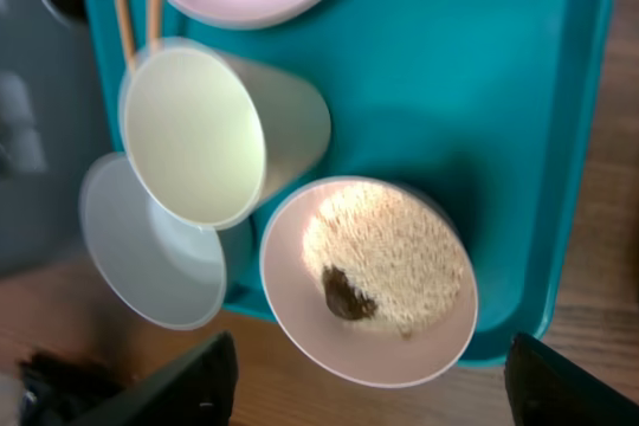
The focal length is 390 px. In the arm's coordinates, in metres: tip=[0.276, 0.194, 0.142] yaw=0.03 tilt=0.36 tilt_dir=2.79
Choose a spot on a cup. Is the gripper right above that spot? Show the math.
Cup: at (226, 118)
Spot straight below the gripper: (448, 209)
Error right in the picture ≈ -0.085 m
Error up in the picture ≈ 0.051 m
Picture right, in the arm's axes = (cos(yaw), sin(yaw)) = (cos(0.03), sin(0.03)) = (1.000, 0.030)
Picture up, in the arm's axes = (-sin(yaw), cos(yaw)) = (-0.030, 1.000)
Move = error right × picture right + error up × picture up = -0.085 × (1.000, 0.030) + 0.051 × (-0.030, 1.000) = (-0.087, 0.048) m
Goal = tip + move = (0.276, 0.194) + (-0.087, 0.048) = (0.189, 0.242) m
Length of the move = √((-0.087)² + 0.048²) = 0.099 m
Lined up (within 0.02 m)? 0.099 ≥ 0.02, so no
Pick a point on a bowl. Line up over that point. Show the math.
Bowl: at (379, 360)
Spot straight below the gripper: (448, 209)
Error right in the picture ≈ -0.031 m
Error up in the picture ≈ -0.089 m
Picture right, in the arm's axes = (cos(yaw), sin(yaw)) = (cos(0.03), sin(0.03)) = (1.000, 0.030)
Picture up, in the arm's axes = (-sin(yaw), cos(yaw)) = (-0.030, 1.000)
Move = error right × picture right + error up × picture up = -0.031 × (1.000, 0.030) + (-0.089) × (-0.030, 1.000) = (-0.028, -0.090) m
Goal = tip + move = (0.276, 0.194) + (-0.028, -0.090) = (0.248, 0.104) m
Length of the move = √((-0.028)² + (-0.090)²) = 0.094 m
Lined up already (within 0.02 m)? 0.094 ≥ 0.02, so no
